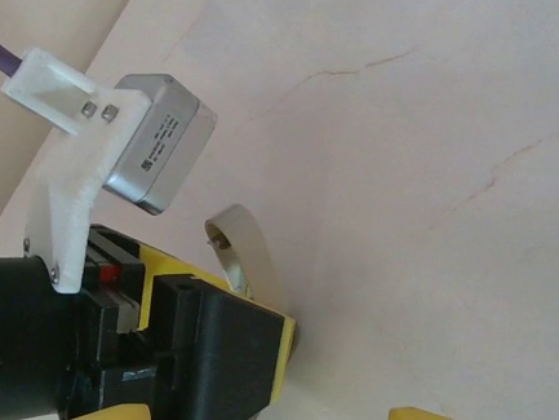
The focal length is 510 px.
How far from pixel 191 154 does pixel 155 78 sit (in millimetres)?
27

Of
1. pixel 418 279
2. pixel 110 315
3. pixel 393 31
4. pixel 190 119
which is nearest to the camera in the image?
pixel 110 315

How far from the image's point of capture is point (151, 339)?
16.8 centimetres

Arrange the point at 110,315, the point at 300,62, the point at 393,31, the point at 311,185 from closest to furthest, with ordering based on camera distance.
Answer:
the point at 110,315 < the point at 311,185 < the point at 393,31 < the point at 300,62

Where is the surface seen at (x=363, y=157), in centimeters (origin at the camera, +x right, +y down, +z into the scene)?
(4.5, -2.8, 27.7)

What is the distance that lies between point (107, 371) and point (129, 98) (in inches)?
3.30

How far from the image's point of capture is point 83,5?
0.697 m

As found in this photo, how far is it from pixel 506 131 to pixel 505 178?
25mm

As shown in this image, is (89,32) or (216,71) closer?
(216,71)

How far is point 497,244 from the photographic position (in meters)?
0.208

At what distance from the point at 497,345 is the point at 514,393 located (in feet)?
0.060

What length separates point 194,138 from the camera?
0.563 ft

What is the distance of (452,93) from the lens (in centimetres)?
26.1

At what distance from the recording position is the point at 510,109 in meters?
0.236

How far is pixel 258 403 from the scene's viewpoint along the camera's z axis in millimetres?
187

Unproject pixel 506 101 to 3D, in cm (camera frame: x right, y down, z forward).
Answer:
(10.4, -4.9, 23.9)

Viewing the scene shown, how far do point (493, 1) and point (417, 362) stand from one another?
19.2cm

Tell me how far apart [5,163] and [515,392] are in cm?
66.4

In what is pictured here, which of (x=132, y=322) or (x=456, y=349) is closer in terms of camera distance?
(x=132, y=322)

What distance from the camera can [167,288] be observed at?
167mm

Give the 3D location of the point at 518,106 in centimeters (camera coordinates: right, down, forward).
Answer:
(10.7, -4.6, 23.4)

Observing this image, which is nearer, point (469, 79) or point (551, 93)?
point (551, 93)

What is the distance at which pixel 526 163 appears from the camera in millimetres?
218
